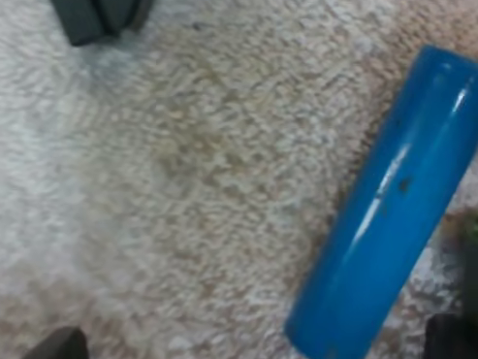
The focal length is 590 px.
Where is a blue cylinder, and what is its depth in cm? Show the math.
Pixel: (447, 105)
Endpoints: (308, 357), (470, 61)
Size in the image = √((470 − 308)² + (357 − 61)²) = 337 px
Physical size ≈ 6.4 cm
Depth = focal length × physical size / size in the image = 590 × 6.4 / 337 = 11.2 cm
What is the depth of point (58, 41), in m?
0.12
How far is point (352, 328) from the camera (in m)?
0.12
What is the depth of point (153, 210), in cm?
12.9
